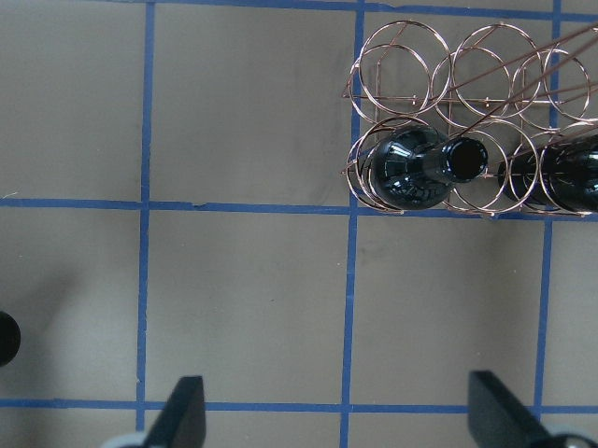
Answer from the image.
Q1. Of the point at (100, 360) and the point at (533, 189), which is a longer way from the camera?
A1. The point at (100, 360)

Q2. From where this photo was taken, how far away is the point at (21, 15)?
A2. 0.493 metres

Q3. Measure how far the point at (21, 15) and the point at (90, 187) are from each other.
A3. 0.211 metres

Q4. Along the viewing direction, how far away is the point at (227, 137)?
A4. 0.507 metres

Q5. How far away does the point at (445, 241) sit from the point where this was shot?
A5. 0.520 metres

Q6. Camera-to-point at (90, 187) range?
A6. 0.504 metres

Q7. Estimate how far from the lens the point at (239, 258) is.
A7. 0.513 metres

